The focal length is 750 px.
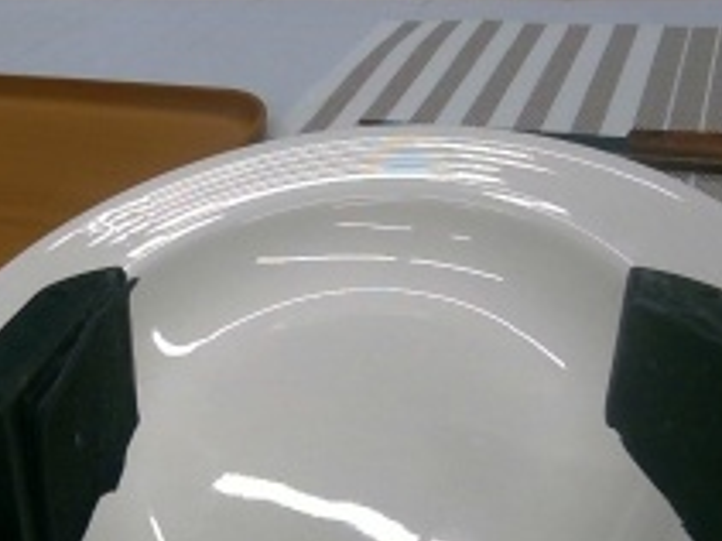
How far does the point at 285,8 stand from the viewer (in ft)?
1.559

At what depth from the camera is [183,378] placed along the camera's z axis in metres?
0.201

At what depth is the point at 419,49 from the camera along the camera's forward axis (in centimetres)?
39.1

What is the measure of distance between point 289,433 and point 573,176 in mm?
107

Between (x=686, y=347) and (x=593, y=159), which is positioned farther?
(x=593, y=159)

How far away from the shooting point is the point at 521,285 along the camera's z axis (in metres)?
0.206

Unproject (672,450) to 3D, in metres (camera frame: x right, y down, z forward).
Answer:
(0.038, 0.022, 0.092)

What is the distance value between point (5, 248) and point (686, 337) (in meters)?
0.254

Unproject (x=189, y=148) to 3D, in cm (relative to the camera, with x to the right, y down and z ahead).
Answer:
(-7.5, -5.3, 32.4)

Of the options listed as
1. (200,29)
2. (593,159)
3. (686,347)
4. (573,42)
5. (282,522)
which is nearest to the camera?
(686,347)

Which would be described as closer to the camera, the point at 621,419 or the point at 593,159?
the point at 621,419

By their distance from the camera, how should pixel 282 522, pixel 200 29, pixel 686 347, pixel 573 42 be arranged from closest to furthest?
pixel 686 347 < pixel 282 522 < pixel 573 42 < pixel 200 29

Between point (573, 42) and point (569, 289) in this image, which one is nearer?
point (569, 289)

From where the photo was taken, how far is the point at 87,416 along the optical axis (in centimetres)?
8.3

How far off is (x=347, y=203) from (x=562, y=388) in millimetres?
87

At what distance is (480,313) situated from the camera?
0.207 m

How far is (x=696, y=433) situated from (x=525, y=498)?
3.36 inches

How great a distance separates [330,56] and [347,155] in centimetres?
17.5

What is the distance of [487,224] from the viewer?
0.718 feet

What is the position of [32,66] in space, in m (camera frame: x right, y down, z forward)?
(-0.200, -0.124, 0.444)

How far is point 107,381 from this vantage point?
0.293 feet

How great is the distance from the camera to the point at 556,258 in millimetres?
202

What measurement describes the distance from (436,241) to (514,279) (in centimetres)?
2.8
